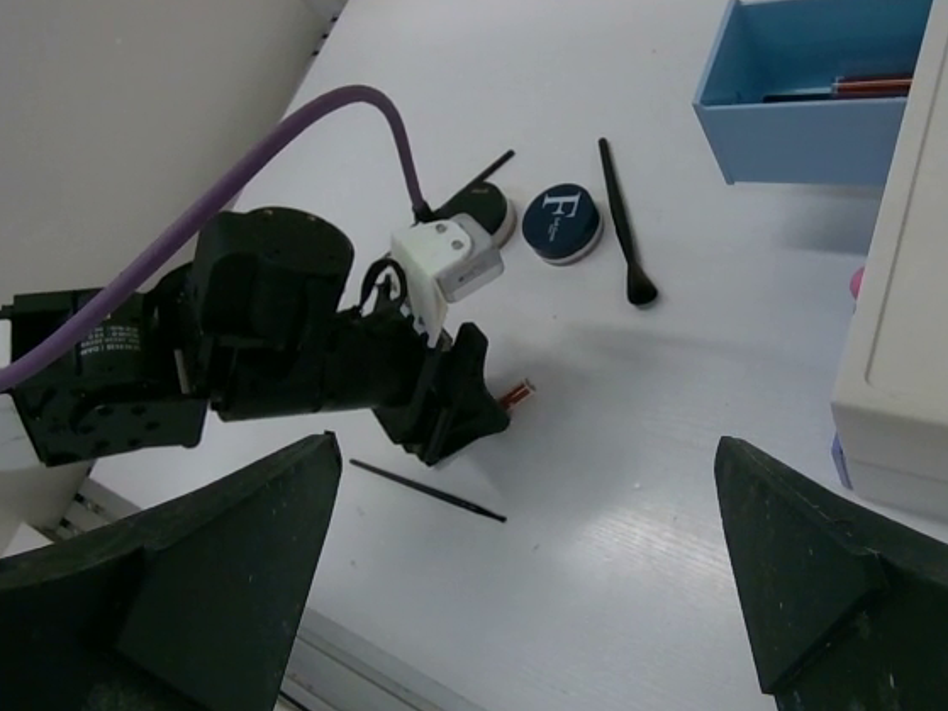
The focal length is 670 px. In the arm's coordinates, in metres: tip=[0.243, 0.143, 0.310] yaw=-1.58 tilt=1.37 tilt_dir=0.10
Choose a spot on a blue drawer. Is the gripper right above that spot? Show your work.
Blue drawer: pixel (792, 44)
Going straight down, the gripper lands at: (766, 607)
Offset right in the picture ≈ 0.077 m
Offset up in the picture ≈ 0.289 m
Picture right, in the arm's axes = (cos(yaw), sin(yaw)) = (cos(-1.58), sin(-1.58)) = (-0.009, -1.000)
Picture up, in the arm's axes = (-sin(yaw), cos(yaw)) = (1.000, -0.009)
Move = offset right × picture right + offset up × picture up = 0.077 × (-0.009, -1.000) + 0.289 × (1.000, -0.009) = (0.288, -0.080) m
New position = tip + move = (0.243, 0.143) + (0.288, -0.080) = (0.531, 0.063) m
Length of the move = √(0.288² + (-0.080)²) = 0.299 m
Lined up (within 0.02 m)? 0.299 ≥ 0.02, so no
